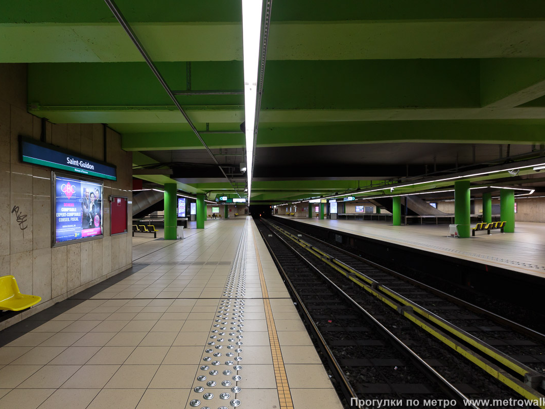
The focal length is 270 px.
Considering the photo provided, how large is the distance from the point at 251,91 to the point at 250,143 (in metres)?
2.02

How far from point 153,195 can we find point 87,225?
17.5 meters

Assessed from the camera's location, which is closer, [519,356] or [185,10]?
[185,10]

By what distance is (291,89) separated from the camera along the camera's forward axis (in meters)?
4.30

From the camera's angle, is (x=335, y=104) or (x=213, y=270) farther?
(x=213, y=270)

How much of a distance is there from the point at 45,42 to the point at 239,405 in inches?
163

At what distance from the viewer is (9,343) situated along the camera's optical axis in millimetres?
3668

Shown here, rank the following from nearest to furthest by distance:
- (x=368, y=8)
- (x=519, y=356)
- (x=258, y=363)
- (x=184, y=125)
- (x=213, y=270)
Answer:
(x=368, y=8) < (x=258, y=363) < (x=519, y=356) < (x=184, y=125) < (x=213, y=270)

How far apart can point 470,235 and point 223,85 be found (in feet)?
56.3

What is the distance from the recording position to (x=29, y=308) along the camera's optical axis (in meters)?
4.51

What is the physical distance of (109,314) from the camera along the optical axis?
4.64 m

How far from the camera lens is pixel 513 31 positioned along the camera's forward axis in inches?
99.1

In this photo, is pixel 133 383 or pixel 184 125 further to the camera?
pixel 184 125

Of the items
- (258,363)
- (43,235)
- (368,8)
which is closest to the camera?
(368,8)

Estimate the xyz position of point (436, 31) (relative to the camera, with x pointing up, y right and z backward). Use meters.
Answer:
(1.69, 1.61, -2.58)

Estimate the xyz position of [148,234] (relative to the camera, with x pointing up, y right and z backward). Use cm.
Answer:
(-219, -889, -1935)

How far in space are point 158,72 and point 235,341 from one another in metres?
3.44

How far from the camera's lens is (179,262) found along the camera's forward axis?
9124 millimetres

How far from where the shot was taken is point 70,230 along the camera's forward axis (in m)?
5.45

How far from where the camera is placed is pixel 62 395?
8.65 feet

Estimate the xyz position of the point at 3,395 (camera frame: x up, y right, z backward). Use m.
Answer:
(-1.85, -2.59, -2.64)

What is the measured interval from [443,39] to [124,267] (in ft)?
28.4

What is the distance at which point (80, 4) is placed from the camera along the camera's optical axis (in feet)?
8.48
